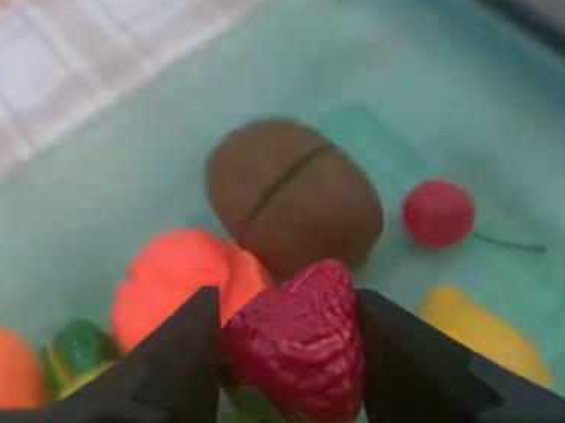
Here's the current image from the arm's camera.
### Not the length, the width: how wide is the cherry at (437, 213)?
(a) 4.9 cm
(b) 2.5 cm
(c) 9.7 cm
(b)

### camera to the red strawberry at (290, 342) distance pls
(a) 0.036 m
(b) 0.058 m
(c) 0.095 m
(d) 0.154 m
(c)

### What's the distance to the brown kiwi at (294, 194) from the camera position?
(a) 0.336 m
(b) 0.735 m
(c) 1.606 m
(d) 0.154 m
(d)

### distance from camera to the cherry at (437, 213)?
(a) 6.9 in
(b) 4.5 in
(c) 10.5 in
(a)

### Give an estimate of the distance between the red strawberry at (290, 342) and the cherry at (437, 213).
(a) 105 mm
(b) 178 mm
(a)

